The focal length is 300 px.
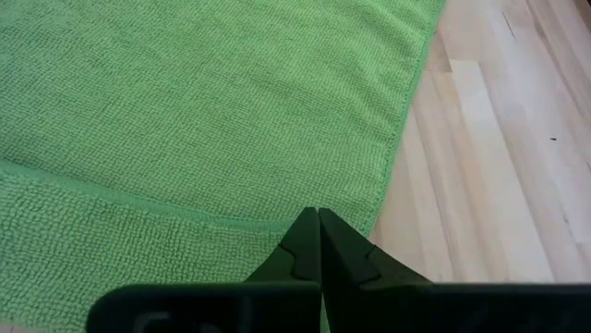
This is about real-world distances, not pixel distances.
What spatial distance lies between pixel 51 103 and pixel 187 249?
102mm

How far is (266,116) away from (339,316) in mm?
114

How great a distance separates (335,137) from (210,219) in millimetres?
80

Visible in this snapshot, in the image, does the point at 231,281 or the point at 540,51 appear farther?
the point at 540,51

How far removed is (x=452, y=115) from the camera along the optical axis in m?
0.187

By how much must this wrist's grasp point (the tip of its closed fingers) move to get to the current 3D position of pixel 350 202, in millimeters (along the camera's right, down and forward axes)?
(18, -2, 44)

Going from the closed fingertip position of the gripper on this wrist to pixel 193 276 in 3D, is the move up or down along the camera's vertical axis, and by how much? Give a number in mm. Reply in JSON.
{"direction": "down", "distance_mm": 27}

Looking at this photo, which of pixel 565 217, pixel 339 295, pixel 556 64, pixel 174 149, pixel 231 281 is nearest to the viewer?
pixel 339 295

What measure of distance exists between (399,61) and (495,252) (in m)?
0.127

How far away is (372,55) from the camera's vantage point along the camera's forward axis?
194 millimetres

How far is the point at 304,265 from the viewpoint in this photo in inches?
2.56

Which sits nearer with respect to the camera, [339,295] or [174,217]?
[339,295]

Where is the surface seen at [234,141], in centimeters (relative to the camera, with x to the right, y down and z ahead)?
(-3.1, -1.4, 15.5)

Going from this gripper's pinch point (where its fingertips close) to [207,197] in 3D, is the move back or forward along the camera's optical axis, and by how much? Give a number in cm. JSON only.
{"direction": "forward", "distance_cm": 3.1}

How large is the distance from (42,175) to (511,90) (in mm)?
276

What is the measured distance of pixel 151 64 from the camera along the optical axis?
0.540 ft

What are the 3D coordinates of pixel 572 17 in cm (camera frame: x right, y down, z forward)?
(23.2, -12.6, 24.8)

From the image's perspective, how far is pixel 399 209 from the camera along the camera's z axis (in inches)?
6.16

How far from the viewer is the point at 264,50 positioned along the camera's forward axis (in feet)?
0.595

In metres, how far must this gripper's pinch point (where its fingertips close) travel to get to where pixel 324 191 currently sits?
0.045

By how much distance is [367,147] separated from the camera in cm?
16.8

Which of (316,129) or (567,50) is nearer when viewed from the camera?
(316,129)

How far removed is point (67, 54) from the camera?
158 millimetres

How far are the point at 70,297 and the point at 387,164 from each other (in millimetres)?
157

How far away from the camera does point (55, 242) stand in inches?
4.77

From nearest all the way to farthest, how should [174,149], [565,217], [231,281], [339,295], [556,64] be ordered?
[339,295] → [231,281] → [174,149] → [565,217] → [556,64]

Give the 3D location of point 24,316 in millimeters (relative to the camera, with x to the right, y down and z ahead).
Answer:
(-102, 56, 113)
